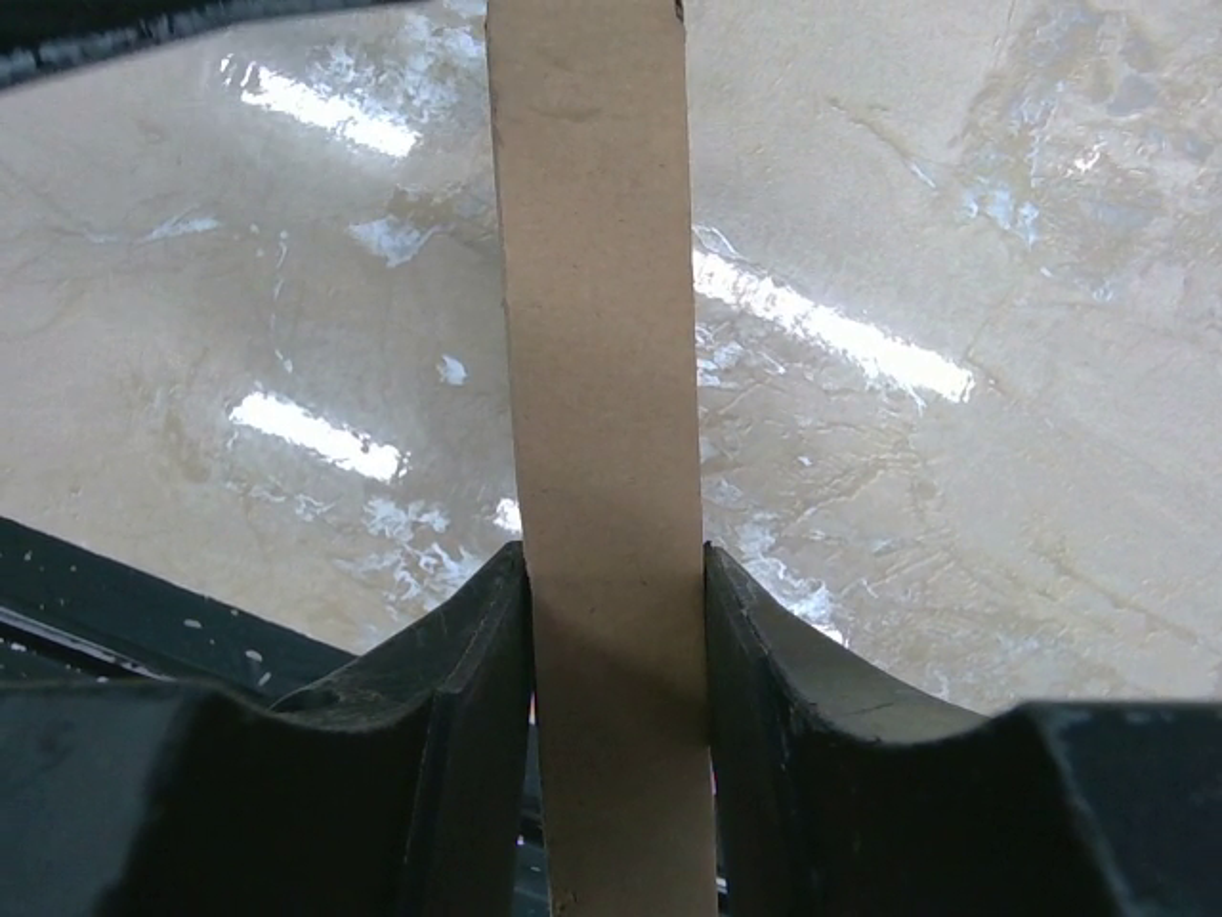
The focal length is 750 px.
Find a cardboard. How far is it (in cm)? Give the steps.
Pixel: (587, 75)
Edge pixels: (517, 462), (697, 453)
Span in pixels = √((697 − 517)² + (462 − 453)²) = 180 px
Real span ≈ 2.9 cm
Depth = focal length × real span ÷ span in pixels = 750 × 2.9 ÷ 180 = 12.1 cm
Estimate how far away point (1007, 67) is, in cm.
24.1
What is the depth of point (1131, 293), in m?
0.250
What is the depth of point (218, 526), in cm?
26.1
